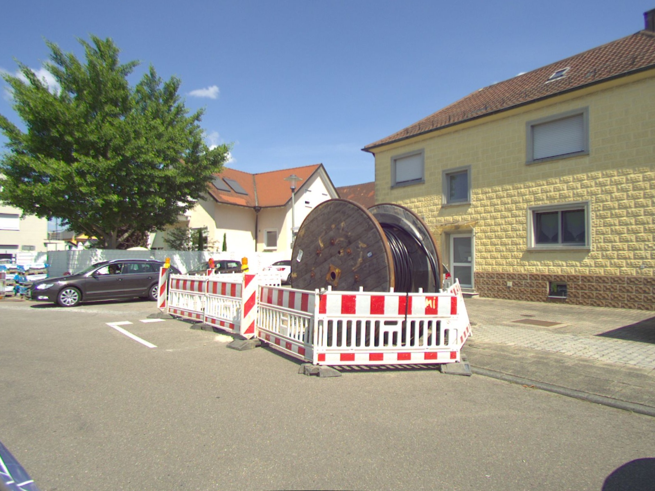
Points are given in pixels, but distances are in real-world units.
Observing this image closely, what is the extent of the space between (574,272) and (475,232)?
3.61 m

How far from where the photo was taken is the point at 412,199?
58.9ft

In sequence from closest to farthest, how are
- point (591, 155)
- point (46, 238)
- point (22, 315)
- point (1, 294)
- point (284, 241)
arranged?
point (22, 315)
point (591, 155)
point (1, 294)
point (284, 241)
point (46, 238)

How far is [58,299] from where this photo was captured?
40.6 ft

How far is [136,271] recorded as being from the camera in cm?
1472

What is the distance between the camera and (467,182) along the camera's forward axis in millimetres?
16072

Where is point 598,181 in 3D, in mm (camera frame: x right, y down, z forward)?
(8181, -1901, 12585)

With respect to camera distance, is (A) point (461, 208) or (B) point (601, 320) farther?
(A) point (461, 208)

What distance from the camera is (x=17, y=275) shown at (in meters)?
17.4

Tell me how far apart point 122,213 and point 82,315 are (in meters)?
7.74

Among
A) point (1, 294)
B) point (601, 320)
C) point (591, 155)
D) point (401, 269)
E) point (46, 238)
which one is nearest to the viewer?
point (401, 269)

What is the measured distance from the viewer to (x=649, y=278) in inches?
455

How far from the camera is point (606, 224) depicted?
40.7 feet

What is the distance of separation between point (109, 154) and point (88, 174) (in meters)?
2.36

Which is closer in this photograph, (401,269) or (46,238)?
(401,269)

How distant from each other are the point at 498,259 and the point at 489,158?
3613 millimetres

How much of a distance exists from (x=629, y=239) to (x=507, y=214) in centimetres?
370

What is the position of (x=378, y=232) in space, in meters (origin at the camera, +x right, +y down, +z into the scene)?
(0.74, -0.19, 5.92)

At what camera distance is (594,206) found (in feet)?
41.4

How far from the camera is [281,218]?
28.3m

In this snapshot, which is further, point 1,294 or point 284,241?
point 284,241

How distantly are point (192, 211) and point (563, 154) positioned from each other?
21788 millimetres

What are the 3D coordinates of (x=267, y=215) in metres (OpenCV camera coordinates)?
(-4.33, -2.12, 29.02)
